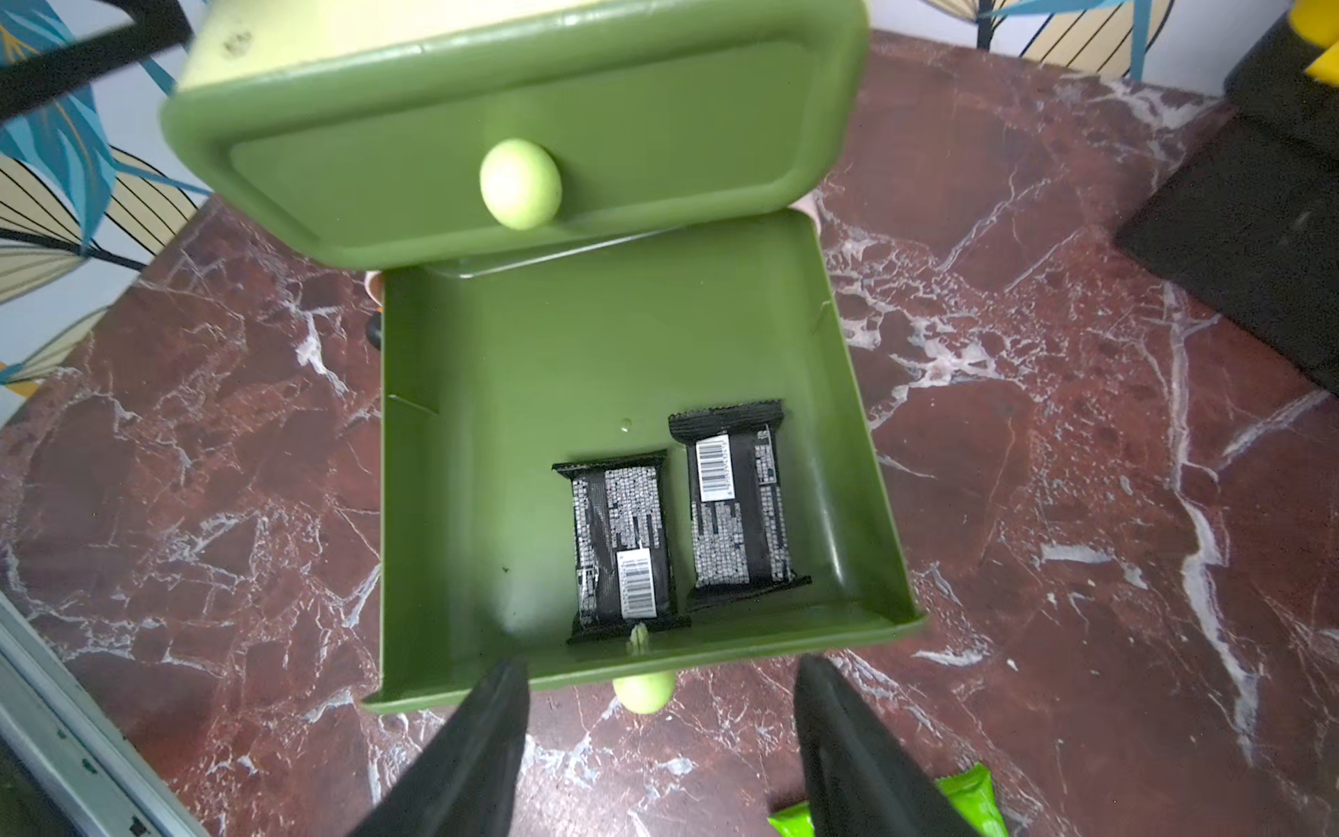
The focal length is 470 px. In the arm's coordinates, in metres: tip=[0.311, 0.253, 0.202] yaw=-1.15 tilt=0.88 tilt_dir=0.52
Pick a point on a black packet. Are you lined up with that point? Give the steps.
Black packet: at (741, 550)
Going straight down, the gripper lands at: (684, 662)
Gap right in the image ≈ 0.023 m
Gap up in the image ≈ 0.038 m
Image right, in the arm's axes = (cos(yaw), sin(yaw)) = (cos(-1.15), sin(-1.15)) = (0.408, -0.913)
Image up, in the arm's axes = (-sin(yaw), cos(yaw)) = (0.913, 0.408)
Move = gap right * image right + gap up * image up = 0.023 * (0.408, -0.913) + 0.038 * (0.913, 0.408) = (0.044, -0.005) m
Target = tip + move = (0.311, 0.253) + (0.044, -0.005) = (0.355, 0.248) m
Distance to move = sqrt(0.044^2 + (-0.005)^2) = 0.044 m
Lined up (within 0.02 m)? 0.044 >= 0.02, so no
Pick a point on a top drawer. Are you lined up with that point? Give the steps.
Top drawer: at (681, 102)
Going straight down, the gripper lands at: (684, 662)
Gap right in the image ≈ 0.007 m
Gap up in the image ≈ 0.135 m
Image right, in the arm's axes = (cos(yaw), sin(yaw)) = (cos(-1.15), sin(-1.15)) = (0.408, -0.913)
Image up, in the arm's axes = (-sin(yaw), cos(yaw)) = (0.913, 0.408)
Move = gap right * image right + gap up * image up = 0.007 * (0.408, -0.913) + 0.135 * (0.913, 0.408) = (0.126, 0.049) m
Target = tip + move = (0.311, 0.253) + (0.126, 0.049) = (0.437, 0.302) m
Distance to move = sqrt(0.126^2 + 0.049^2) = 0.135 m
Lined up (within 0.02 m)? 0.135 >= 0.02, so no
